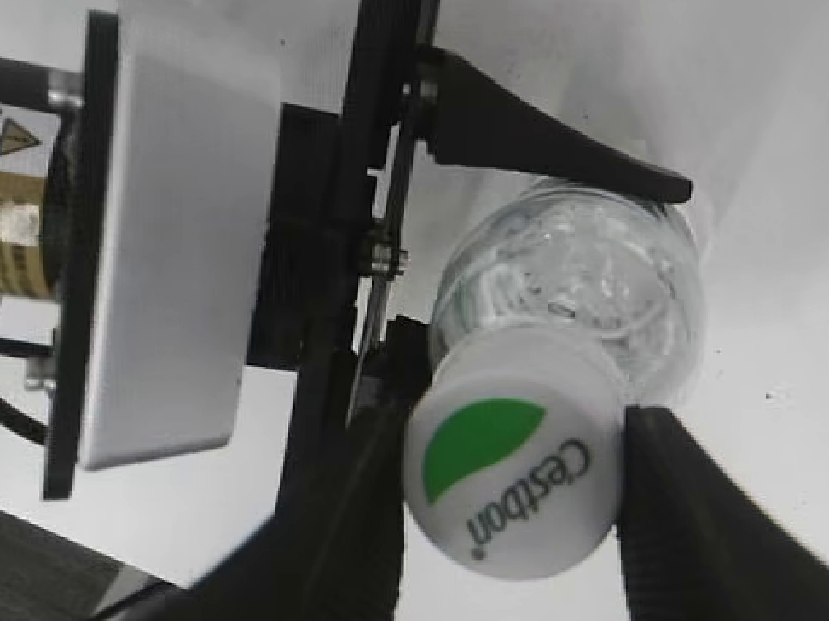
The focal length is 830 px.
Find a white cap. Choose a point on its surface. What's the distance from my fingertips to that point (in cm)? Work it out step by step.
Where the fingertips would meet: pixel (516, 472), depth ≈ 12.1 cm
White cap: pixel (514, 434), depth ≈ 10.6 cm
Ahead = object depth - fingertip depth = 10.6 - 12.1 = -1.5 cm
Right of the fingertips ≈ 0.0 cm
Down from the fingertips ≈ -0.8 cm
Straight-line distance = √(ahead² + right² + down²) = √((-1.5)² + 0.0² + (-0.8)²) = 1.7 cm
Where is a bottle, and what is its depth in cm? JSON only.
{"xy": [522, 306], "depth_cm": 16.1}
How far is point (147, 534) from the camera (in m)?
0.345
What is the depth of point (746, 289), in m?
0.272
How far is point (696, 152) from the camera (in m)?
0.263
